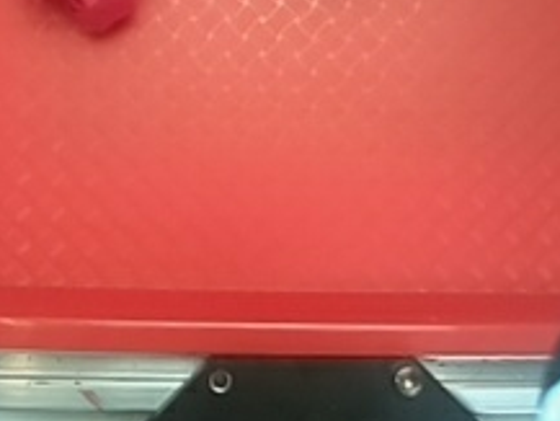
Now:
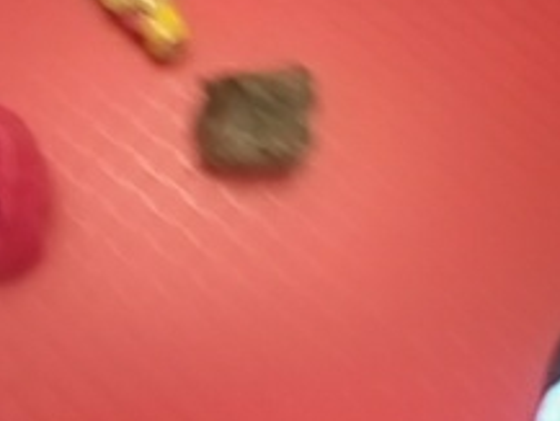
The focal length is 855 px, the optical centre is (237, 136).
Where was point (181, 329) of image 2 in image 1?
[245, 97]
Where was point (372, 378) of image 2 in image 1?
[402, 160]
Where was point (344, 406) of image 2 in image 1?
[374, 180]
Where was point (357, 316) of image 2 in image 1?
[396, 107]
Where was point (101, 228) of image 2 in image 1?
[186, 3]
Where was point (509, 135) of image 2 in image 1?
out of view
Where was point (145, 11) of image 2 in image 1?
out of view
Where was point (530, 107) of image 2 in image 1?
out of view
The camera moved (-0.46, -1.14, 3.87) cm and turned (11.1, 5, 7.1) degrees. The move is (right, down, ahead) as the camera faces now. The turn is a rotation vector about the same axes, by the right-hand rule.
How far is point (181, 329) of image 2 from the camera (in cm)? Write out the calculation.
Match in image 1: (245, 97)
Lens distortion: small
With the camera's turn undone = (245, 97) rotated by (-11.1, -5, -7.1) degrees = (175, 267)
Shift in y = 267 − 329 = -62 px
Pixels from centre = 267 − 136 = 131 px
Depth = (focal length × move down − pixels from centre × move ahead) ÷ shift = (855 × (-1.14) − 131 × 3.87) ÷ (-62) = (-974.7 − 506.97) ÷ (-62) = -1481.67 ÷ (-62) = 23.9 cm
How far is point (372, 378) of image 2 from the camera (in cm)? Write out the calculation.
Match in image 1: (402, 160)
Lens distortion: small
With the camera's turn undone = (402, 160) rotated by (-11.1, -5, -7.1) degrees = (341, 311)
Shift in y = 311 − 378 = -67 px
Pixels from centre = 311 − 136 = 175 px
Depth = (focal length × move down − pixels from centre × move ahead) ÷ shift = (855 × (-1.14) − 175 × 3.87) ÷ (-67) = (-974.7 − 677.25) ÷ (-67) = -1651.95 ÷ (-67) = 24.7 cm
